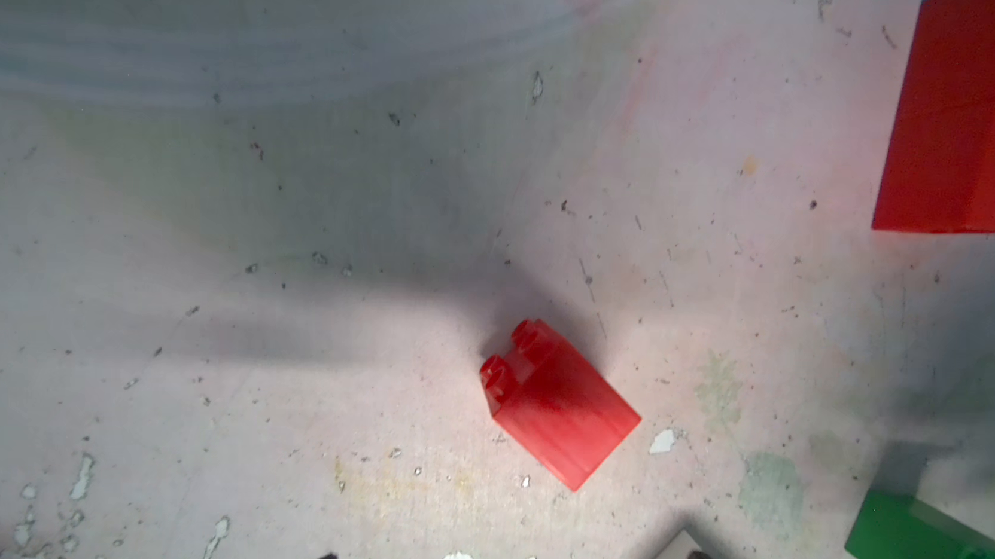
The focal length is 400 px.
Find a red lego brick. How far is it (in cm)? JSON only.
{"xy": [554, 404], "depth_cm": 12.3}
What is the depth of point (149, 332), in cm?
12.7
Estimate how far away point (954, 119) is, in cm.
13.8
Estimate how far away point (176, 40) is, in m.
0.113
